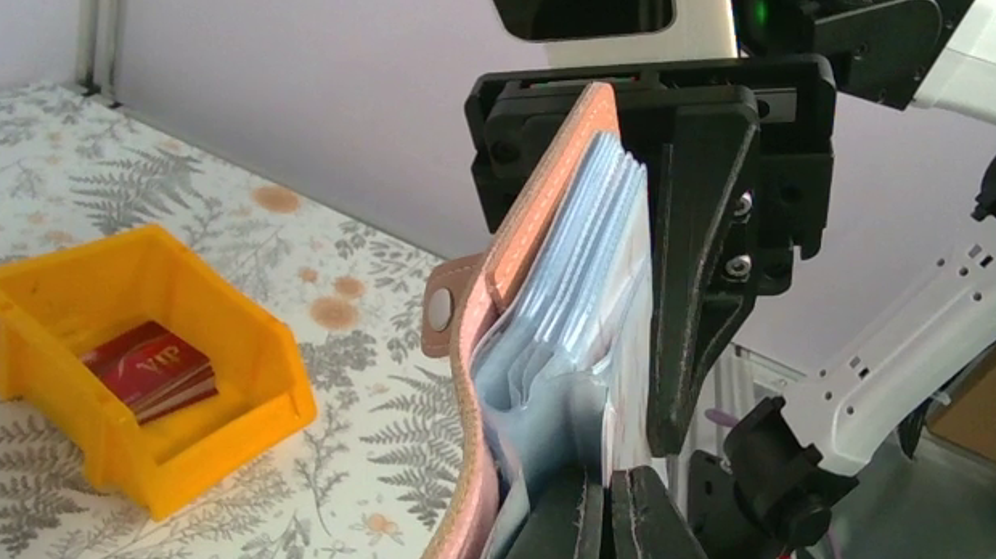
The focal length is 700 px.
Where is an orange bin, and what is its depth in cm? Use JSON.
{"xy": [69, 297], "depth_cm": 45.6}
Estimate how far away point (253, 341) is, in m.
0.481
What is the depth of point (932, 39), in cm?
25.9
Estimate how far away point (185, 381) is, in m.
0.483
